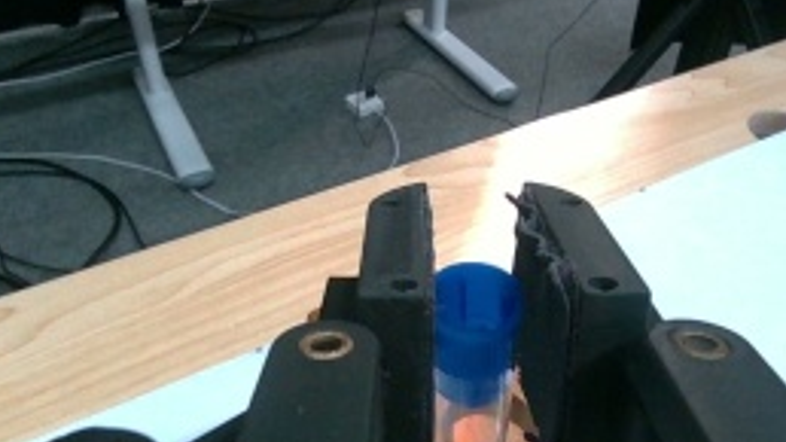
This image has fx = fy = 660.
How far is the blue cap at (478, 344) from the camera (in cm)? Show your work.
Real span: about 2.1 cm
Opposite edges: (478, 263), (478, 403)
Span in the image = 403 - 263 = 140 px
Depth = focal length * real span / span in the image = 660 * 2.1 / 140 = 9.9 cm
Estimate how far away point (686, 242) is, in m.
0.30
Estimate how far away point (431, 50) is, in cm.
177.8
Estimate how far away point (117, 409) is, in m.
0.23
